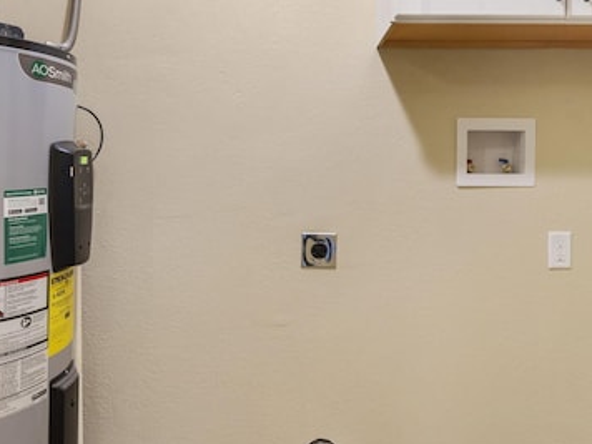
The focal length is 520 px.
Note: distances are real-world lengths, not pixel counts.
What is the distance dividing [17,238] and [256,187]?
0.75m

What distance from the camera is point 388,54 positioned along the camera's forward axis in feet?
5.30

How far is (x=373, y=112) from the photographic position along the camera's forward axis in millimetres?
1639

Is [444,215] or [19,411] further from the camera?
[444,215]

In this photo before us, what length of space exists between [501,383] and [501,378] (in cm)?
2

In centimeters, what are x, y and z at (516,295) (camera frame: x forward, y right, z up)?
(171, 71, -23)

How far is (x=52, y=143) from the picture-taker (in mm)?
1132

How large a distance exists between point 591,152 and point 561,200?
0.60ft

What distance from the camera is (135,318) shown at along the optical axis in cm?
171

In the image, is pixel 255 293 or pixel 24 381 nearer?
pixel 24 381

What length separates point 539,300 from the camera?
1.71 meters

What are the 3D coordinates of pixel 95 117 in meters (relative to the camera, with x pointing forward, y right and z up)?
(1.62, -0.63, 0.33)

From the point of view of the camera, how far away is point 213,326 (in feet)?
5.63

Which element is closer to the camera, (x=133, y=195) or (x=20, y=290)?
(x=20, y=290)

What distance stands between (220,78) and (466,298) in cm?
106

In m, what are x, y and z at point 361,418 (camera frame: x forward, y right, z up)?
(1.75, 0.21, -0.62)

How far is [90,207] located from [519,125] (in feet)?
4.26

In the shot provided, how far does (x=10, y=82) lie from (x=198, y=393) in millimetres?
1117

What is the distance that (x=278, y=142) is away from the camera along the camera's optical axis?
5.40 feet

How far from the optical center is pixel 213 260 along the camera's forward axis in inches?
66.6

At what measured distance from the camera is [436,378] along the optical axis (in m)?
1.74
